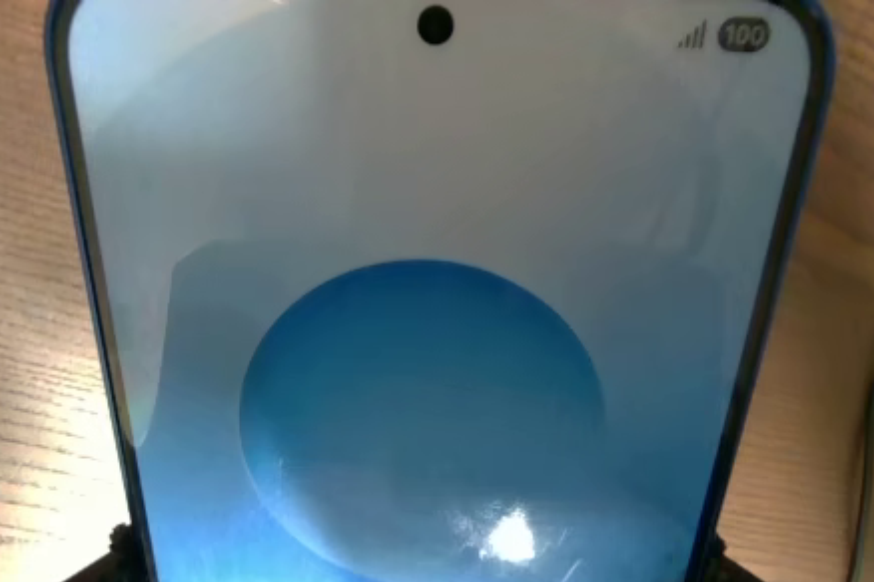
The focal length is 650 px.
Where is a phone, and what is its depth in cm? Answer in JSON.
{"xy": [437, 208], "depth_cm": 7.0}
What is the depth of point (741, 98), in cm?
6.5
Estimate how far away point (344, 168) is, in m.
0.069
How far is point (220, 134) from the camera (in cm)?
6.8
